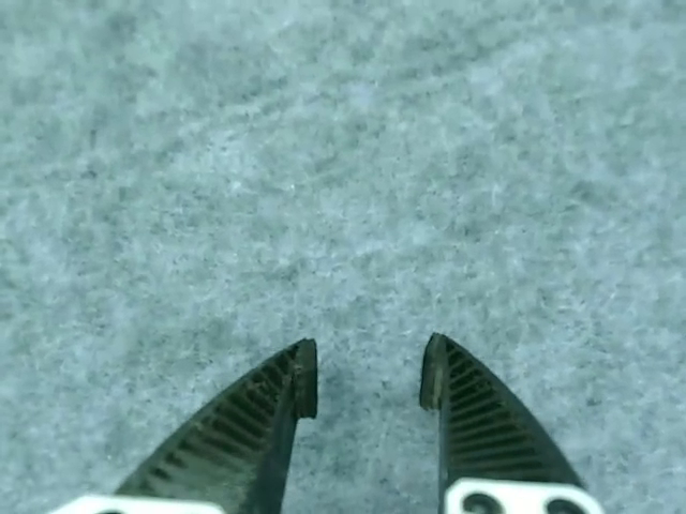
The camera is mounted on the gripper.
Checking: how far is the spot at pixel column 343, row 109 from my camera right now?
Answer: 5.0 inches, roughly.
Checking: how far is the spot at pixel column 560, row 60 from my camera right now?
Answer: Somewhere near 4.9 inches.
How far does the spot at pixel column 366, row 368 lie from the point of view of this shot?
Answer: About 5.1 inches from the camera.
